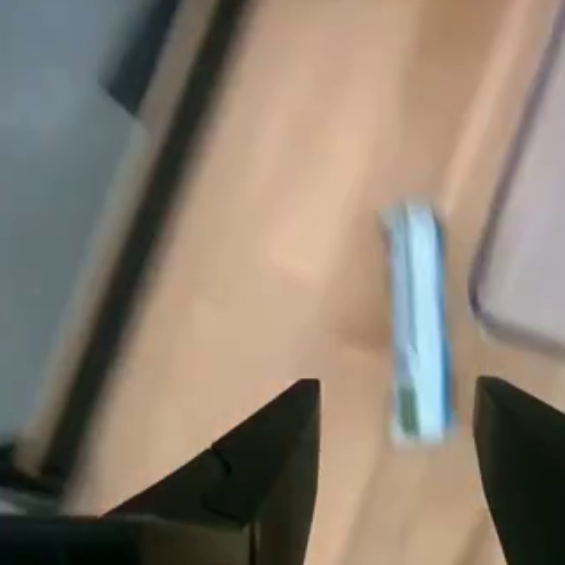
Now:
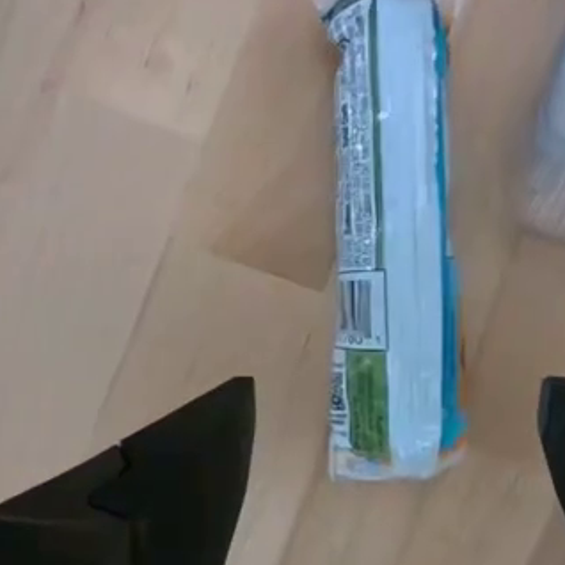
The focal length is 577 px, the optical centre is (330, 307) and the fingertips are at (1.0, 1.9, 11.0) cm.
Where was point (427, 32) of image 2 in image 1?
[431, 229]
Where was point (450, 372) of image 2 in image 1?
[446, 389]
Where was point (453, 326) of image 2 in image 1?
[448, 366]
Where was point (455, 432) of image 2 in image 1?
[450, 422]
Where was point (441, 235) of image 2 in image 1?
[439, 327]
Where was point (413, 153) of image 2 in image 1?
[425, 282]
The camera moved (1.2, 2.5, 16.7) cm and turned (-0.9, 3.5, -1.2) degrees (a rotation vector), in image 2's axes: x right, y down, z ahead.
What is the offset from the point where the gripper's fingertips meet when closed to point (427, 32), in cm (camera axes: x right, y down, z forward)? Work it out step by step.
Same point in image 1: (431, 229)
Lens distortion: small
Without the rotation = (431, 229) rotated by (0.9, -3.5, 1.2) degrees = (397, 222)
Parallax in y = 222 - 32 = 190 px
Pixels from centre = 222 - 307 = -85 px
Depth = (focal length * move down - pixels from centre * move ahead) / parallax = (577 * 2.5 - (-85) * 16.7) / 190 = (1442.5 - (-1419.5)) / 190 = 2862 / 190 = 15.1 cm
Right of the camera = (x - centre x) * depth / focal length = (427 - 330) * 15.1 / 577 = 2.5 cm
Down from the camera = (y - centre y) * depth / focal length = (32 - 307) * 15.1 / 577 = -7.2 cm
Offset = (right, down, depth) - fingertips = (2.5, -7.2, 15.1) - (1.0, 1.9, 11.0) = (1.5, -9.1, 4.1) cm
Is that point where the fingertips would close? no
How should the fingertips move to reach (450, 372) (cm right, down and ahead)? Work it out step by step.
Same point in image 1: (446, 389)
Lens distortion: small
Without the rotation = (446, 389) rotated by (0.9, -3.5, 1.2) degrees = (408, 381)
Parallax in x = 408 - 450 = -42 px
Pixels from centre = 408 - 330 = 78 px
Depth = (focal length * move right - pixels from centre * move ahead) / parallax = (577 * 1.2 - 78 * 16.7) / (-42) = (692.4 - 1302.6) / (-42) = -610.2 / (-42) = 14.5 cm
Right of the camera = (x - centre x) * depth / focal length = (450 - 330) * 14.5 / 577 = 3.0 cm
Down from the camera = (y - centre y) * depth / focal length = (372 - 307) * 14.5 / 577 = 1.6 cm
Offset = (right, down, depth) - fingertips = (3.0, 1.6, 14.5) - (1.0, 1.9, 11.0) = (2.0, -0.3, 3.5) cm
Is that point where the fingertips would close? no
